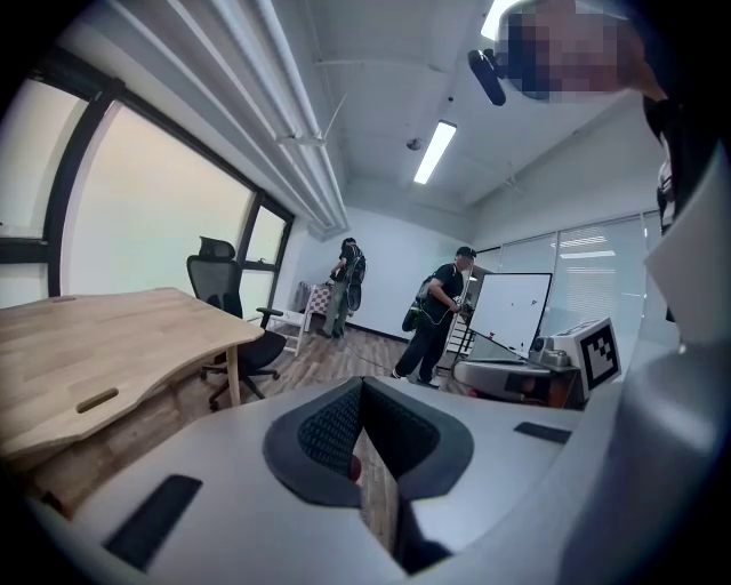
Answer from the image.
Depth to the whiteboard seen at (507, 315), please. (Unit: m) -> 1.8 metres
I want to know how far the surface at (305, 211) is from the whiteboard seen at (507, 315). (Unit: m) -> 3.1 metres
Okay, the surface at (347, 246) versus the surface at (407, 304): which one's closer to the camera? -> the surface at (347, 246)
